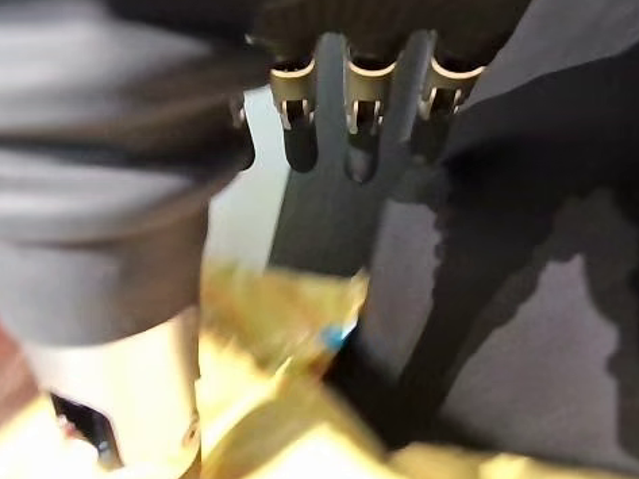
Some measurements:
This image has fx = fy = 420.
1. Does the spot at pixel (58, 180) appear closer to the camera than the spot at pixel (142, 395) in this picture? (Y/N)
Y.
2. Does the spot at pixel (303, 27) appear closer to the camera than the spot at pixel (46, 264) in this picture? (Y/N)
N.
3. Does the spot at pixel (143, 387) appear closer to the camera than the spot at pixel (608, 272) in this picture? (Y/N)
Y.
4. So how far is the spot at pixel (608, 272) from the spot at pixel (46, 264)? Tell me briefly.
The distance from the spot at pixel (608, 272) to the spot at pixel (46, 264) is 0.191m.
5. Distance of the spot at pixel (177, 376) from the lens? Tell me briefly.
Seen from the camera, the spot at pixel (177, 376) lies at a depth of 0.081m.
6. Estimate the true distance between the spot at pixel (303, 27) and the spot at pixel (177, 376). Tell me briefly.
The distance from the spot at pixel (303, 27) to the spot at pixel (177, 376) is 0.072m.
